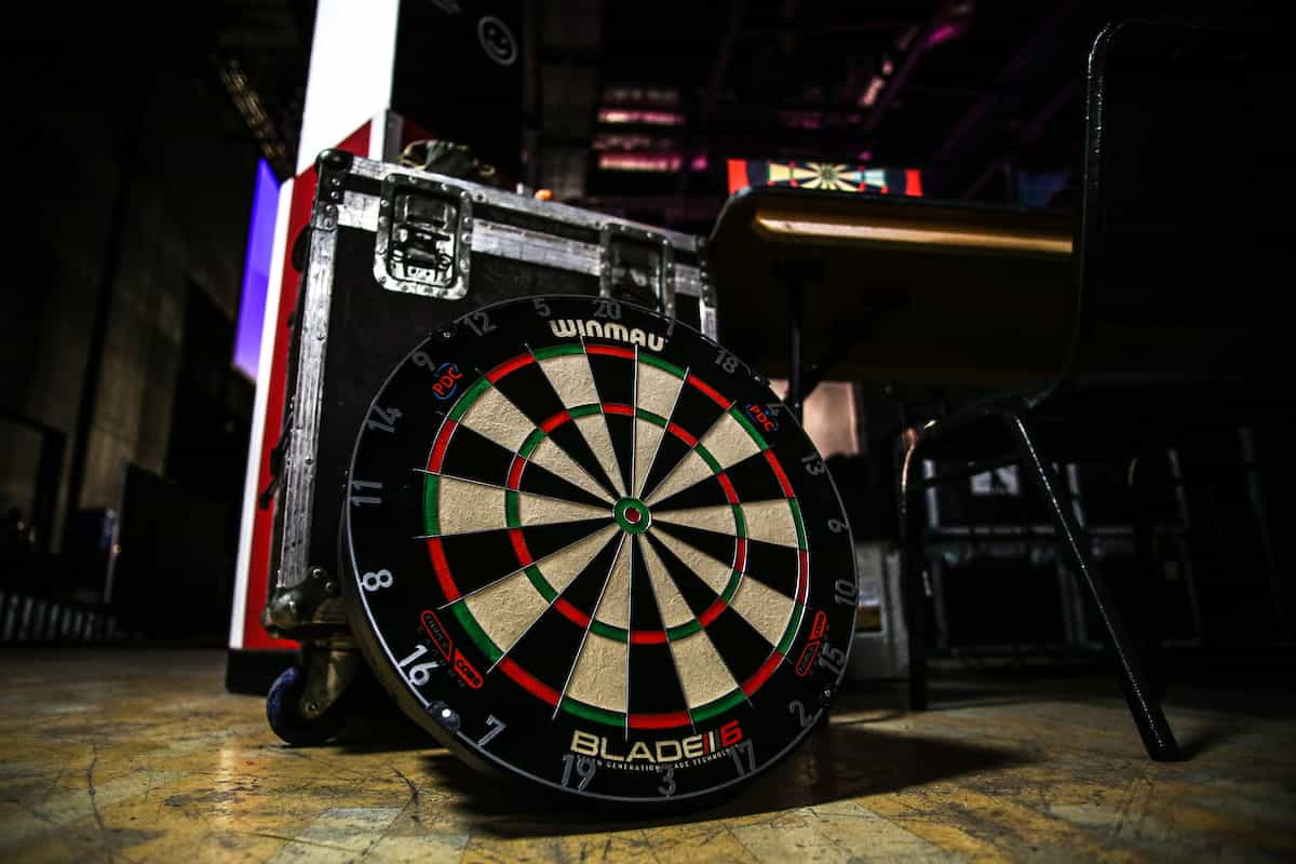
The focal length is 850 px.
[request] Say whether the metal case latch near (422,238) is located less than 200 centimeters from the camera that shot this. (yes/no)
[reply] Yes
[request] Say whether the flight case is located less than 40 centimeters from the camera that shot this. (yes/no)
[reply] No
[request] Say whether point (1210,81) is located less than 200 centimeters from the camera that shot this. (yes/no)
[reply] Yes
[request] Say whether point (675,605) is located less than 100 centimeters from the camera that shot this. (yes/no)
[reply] Yes
